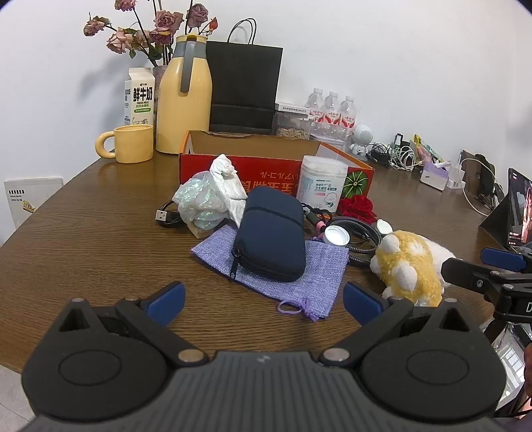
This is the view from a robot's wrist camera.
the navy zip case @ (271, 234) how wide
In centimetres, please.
roughly 6.8 cm
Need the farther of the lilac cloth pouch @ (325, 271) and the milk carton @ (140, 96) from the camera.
the milk carton
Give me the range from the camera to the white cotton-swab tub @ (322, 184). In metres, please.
roughly 0.340 m
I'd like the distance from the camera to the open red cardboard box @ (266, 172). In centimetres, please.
roughly 36.1 cm
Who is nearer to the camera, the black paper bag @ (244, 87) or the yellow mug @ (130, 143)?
the yellow mug
